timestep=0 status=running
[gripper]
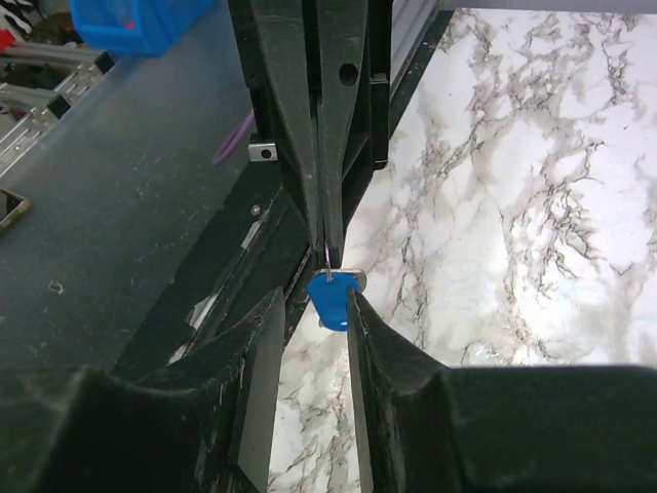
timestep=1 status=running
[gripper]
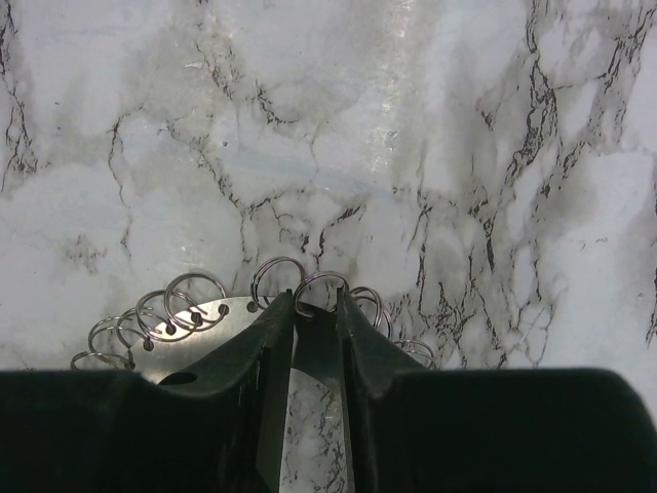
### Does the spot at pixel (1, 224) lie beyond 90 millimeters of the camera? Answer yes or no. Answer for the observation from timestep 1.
yes

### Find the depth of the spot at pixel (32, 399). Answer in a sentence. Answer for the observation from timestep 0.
The spot at pixel (32, 399) sits 33 millimeters from the camera.

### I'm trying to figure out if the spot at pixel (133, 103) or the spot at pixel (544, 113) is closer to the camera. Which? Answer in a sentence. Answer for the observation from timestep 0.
Of the spot at pixel (133, 103) and the spot at pixel (544, 113), the lower depth value goes to the spot at pixel (544, 113).

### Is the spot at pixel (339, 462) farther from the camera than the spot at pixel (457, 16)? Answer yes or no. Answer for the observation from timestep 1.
yes

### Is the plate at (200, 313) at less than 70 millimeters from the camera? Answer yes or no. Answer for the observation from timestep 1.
no

